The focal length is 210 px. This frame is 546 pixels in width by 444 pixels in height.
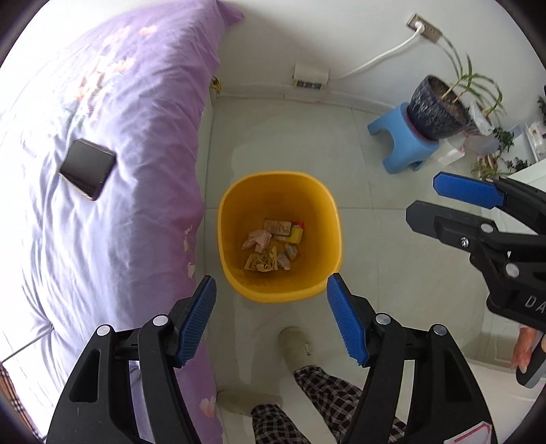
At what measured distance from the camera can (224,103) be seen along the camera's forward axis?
2.658ft

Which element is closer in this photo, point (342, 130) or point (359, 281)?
point (359, 281)

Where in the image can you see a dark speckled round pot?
[433, 109]

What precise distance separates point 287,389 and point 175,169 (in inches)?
32.03

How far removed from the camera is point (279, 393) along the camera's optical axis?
0.614 meters

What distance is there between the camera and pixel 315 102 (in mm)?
867

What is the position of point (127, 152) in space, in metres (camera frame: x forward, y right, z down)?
(0.231, -0.202, -0.101)

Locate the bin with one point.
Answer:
(327, 204)

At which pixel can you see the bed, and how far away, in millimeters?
[142,210], 231 millimeters

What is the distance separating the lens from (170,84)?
0.877 feet

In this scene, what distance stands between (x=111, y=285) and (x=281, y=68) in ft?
2.904

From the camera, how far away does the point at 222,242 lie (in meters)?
0.337

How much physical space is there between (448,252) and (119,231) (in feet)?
4.225

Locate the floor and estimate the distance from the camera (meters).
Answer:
(392,239), 0.778 meters

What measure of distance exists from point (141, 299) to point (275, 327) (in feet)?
1.814

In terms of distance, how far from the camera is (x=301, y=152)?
0.806 metres

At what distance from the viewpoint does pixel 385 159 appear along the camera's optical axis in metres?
0.819

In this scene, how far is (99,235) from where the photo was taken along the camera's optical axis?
0.207 metres

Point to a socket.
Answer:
[423, 27]

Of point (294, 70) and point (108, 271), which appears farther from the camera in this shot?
point (294, 70)

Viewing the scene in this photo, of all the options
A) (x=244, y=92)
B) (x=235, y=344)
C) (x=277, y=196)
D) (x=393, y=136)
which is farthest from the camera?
(x=244, y=92)

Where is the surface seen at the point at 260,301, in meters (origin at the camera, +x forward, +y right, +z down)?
(0.325, -0.018, 0.123)
